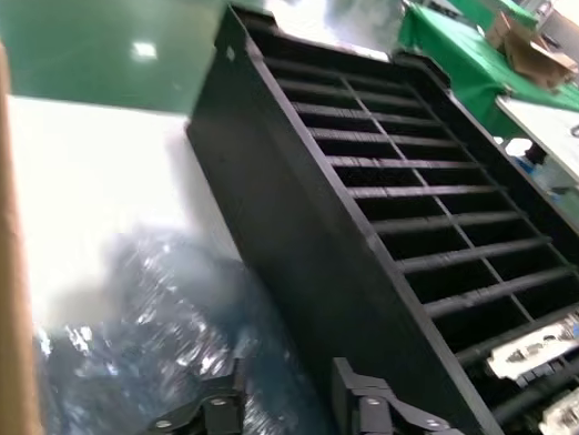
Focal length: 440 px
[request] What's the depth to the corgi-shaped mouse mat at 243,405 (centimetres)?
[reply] I don't see a corgi-shaped mouse mat.
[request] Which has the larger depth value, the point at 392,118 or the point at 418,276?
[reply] The point at 392,118, by depth.
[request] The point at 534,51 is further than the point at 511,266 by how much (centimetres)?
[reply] It's 127.0 centimeters deeper.
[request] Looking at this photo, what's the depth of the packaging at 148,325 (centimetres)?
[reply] I'd say 31.7 centimeters.
